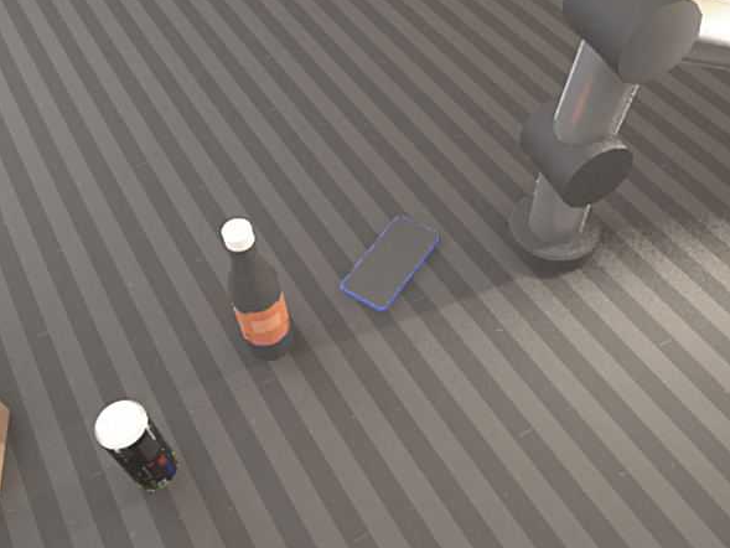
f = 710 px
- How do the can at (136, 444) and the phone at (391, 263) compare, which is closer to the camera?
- The can.
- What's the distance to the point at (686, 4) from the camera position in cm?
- 67.3 centimeters.
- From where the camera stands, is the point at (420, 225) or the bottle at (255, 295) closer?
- The bottle at (255, 295).
